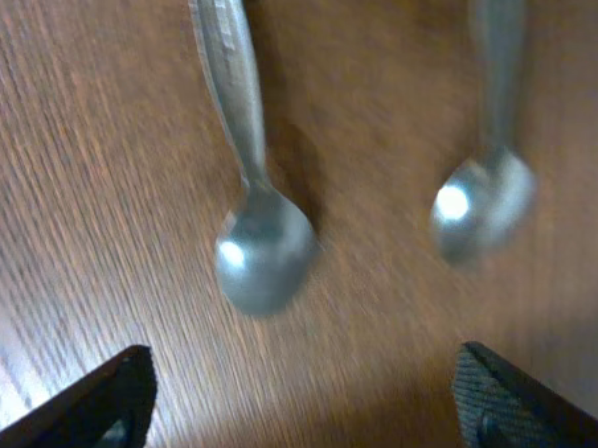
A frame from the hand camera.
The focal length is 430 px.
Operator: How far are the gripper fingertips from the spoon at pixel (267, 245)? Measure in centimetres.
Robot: 4.3 centimetres
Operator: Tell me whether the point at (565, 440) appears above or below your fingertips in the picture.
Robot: below
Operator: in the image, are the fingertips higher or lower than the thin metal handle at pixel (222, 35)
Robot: lower
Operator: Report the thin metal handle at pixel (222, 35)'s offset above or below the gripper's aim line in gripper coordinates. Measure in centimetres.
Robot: 6.5 centimetres up
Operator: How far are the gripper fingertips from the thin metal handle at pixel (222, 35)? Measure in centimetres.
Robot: 8.6 centimetres
